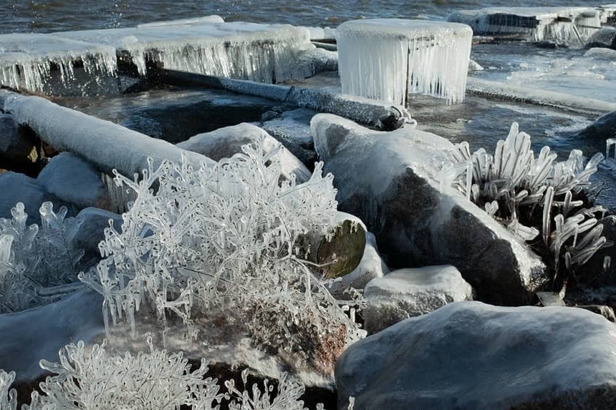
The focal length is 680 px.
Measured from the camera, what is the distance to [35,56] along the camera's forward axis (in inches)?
362

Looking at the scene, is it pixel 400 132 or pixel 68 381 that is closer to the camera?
pixel 68 381

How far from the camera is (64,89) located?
943 cm

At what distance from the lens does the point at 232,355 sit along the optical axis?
244 centimetres

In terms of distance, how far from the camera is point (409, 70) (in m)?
7.84

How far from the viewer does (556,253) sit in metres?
3.86

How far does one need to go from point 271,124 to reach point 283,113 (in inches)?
45.7

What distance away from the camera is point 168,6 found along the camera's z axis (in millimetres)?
31083

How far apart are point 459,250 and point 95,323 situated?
2020mm

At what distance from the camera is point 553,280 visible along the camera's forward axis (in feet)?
12.4

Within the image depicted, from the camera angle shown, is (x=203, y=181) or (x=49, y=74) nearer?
(x=203, y=181)

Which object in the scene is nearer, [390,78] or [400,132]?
[400,132]

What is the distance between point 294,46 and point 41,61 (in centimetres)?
430

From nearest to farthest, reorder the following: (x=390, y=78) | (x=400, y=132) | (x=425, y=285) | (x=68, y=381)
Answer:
(x=68, y=381) → (x=425, y=285) → (x=400, y=132) → (x=390, y=78)

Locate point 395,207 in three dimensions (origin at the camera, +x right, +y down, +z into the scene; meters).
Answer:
(0.52, 0.02, 4.03)

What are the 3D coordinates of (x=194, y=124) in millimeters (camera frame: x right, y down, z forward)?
(-1322, -935, 7925)

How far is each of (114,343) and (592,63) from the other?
1264 cm

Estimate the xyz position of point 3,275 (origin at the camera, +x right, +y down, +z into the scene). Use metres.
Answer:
(-1.39, 0.32, 3.12)

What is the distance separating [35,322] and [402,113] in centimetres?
444

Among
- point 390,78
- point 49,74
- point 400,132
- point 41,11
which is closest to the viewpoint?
point 400,132

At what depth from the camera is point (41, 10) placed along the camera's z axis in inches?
1084

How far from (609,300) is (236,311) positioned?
2450 mm

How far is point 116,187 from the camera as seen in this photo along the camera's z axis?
4.87 meters
